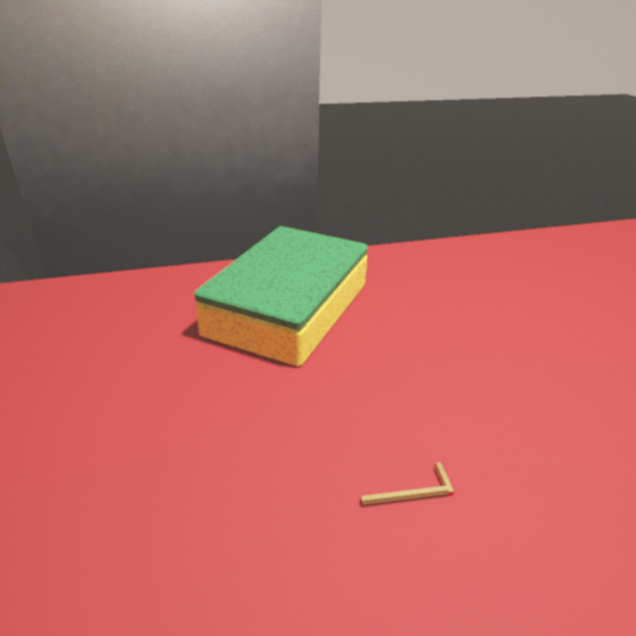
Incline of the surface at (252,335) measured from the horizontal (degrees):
90
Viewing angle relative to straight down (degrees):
56
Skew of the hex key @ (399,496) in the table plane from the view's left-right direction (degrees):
9
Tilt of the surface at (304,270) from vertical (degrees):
90
